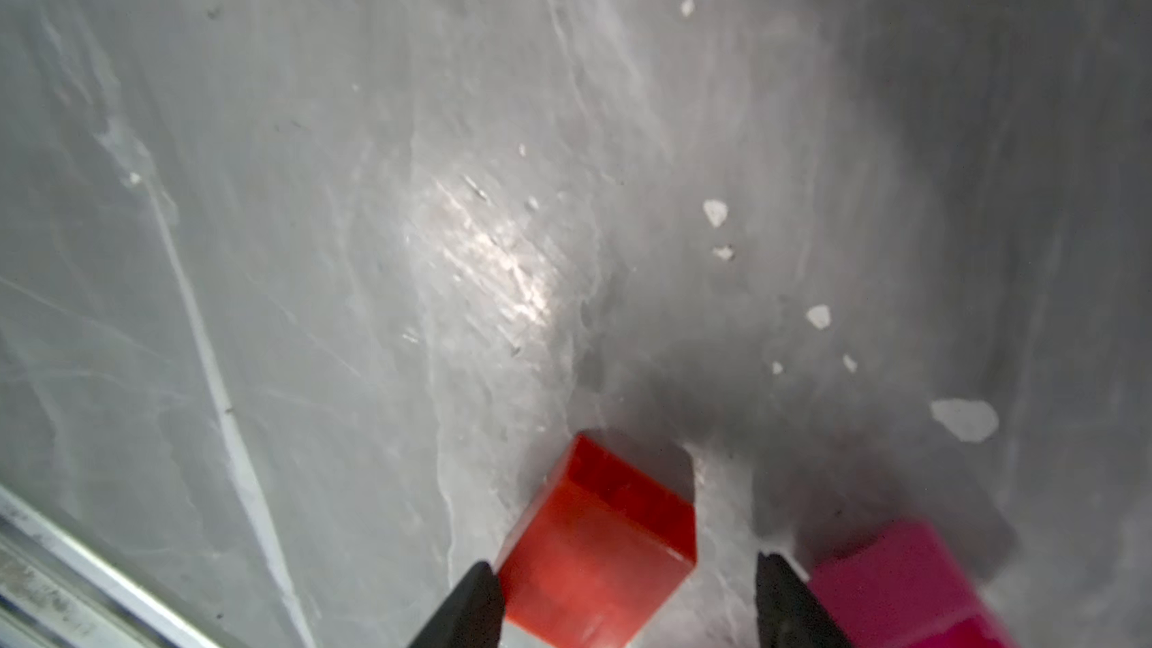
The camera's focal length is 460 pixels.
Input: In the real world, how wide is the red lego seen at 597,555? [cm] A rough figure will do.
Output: 3 cm
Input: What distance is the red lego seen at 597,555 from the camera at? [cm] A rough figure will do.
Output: 9 cm
